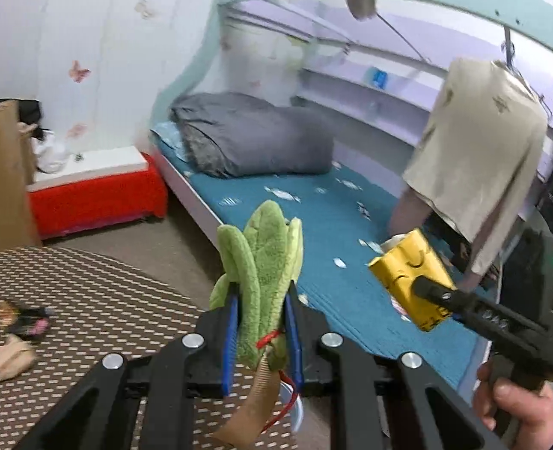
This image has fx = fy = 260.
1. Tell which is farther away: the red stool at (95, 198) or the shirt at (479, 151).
red stool
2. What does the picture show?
A black gripper holds a green, leafy-looking object in a bedroom with a bed and a patterned table, while another hand-held gripper on the right holds a yellow packet.
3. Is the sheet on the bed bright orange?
No, it's blue.
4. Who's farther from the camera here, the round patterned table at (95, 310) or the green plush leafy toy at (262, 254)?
round patterned table
